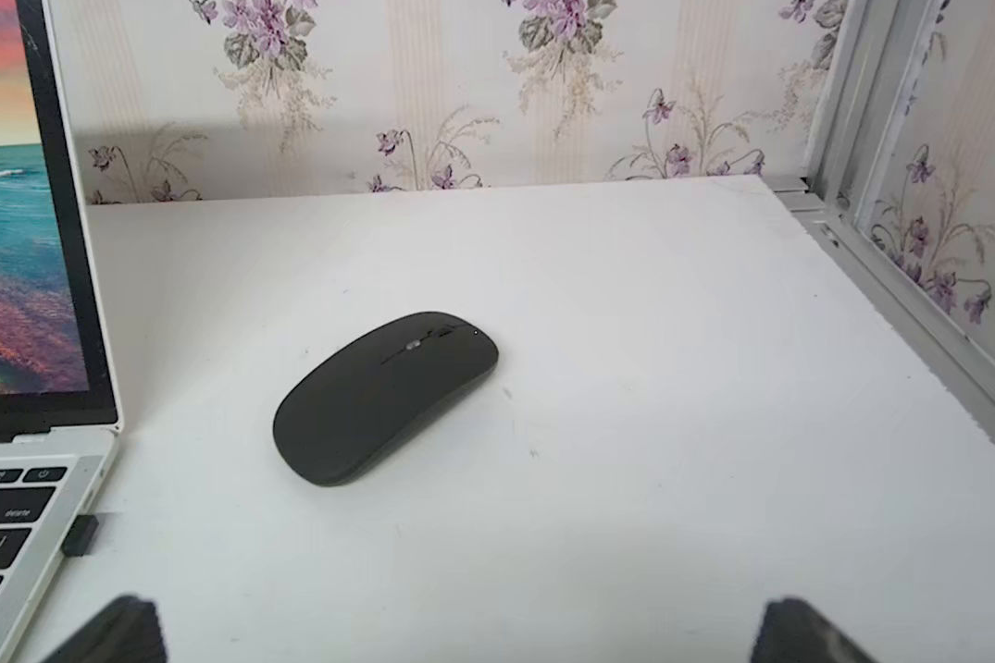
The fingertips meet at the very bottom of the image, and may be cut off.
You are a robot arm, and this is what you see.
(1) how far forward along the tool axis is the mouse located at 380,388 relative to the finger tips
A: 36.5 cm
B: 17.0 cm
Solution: B
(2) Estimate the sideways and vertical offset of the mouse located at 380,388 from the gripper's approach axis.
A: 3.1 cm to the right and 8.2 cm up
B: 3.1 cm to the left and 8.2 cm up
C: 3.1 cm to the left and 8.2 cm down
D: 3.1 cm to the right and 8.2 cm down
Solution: C
